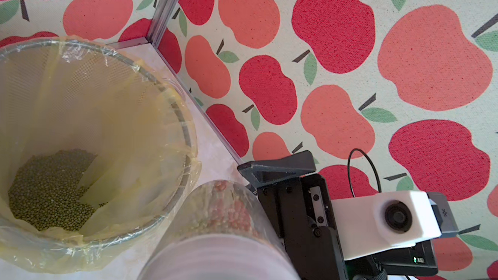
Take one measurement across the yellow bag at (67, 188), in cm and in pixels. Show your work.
True span ≈ 24.3 cm
Edge pixels: (66, 38), (69, 271)
Span in pixels = √((69 − 66)² + (271 − 38)²) = 233 px
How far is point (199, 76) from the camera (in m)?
0.79
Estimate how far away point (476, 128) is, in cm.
46.5
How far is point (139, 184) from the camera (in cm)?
34.8
